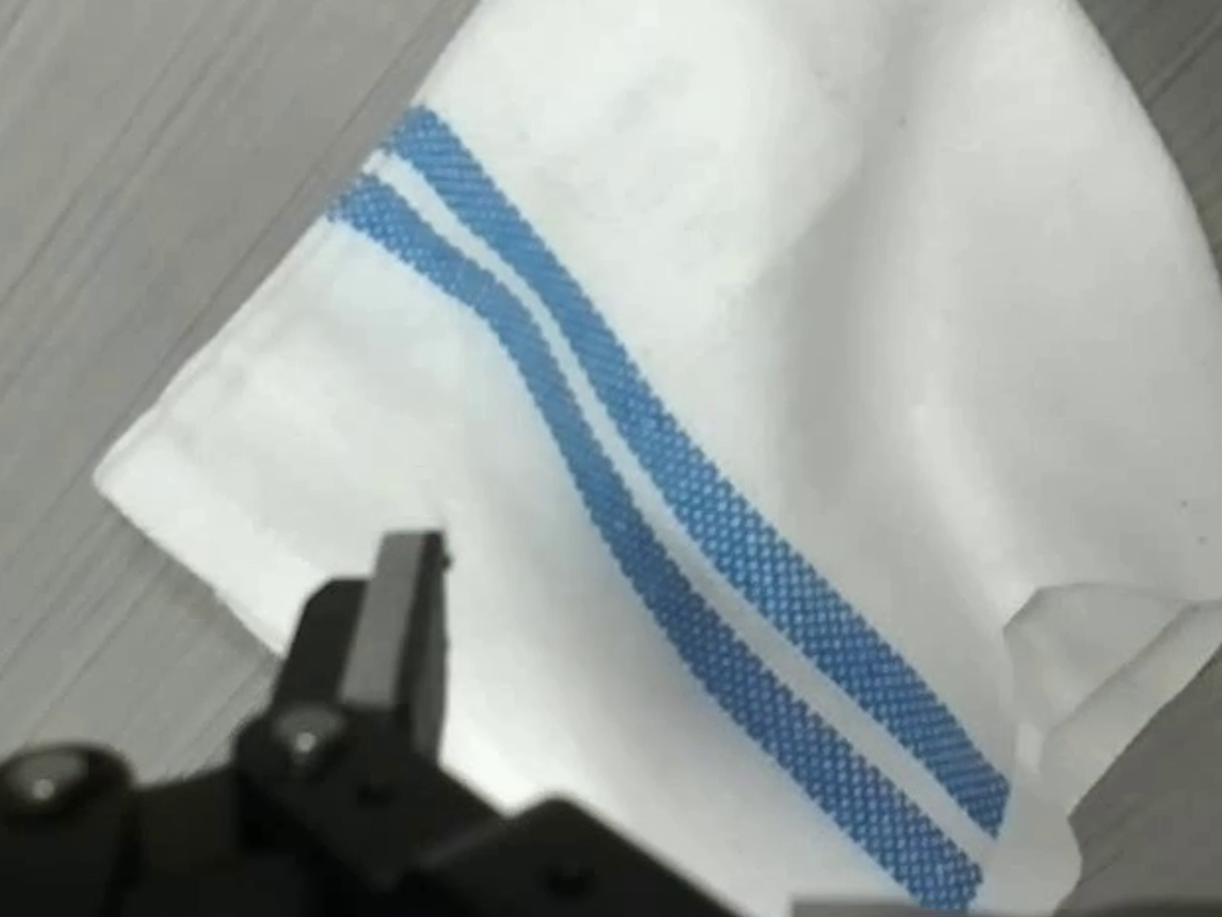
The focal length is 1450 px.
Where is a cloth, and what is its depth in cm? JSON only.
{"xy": [742, 324], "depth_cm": 19.3}
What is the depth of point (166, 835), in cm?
11.0
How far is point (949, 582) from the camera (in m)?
0.209
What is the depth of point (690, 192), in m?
0.191
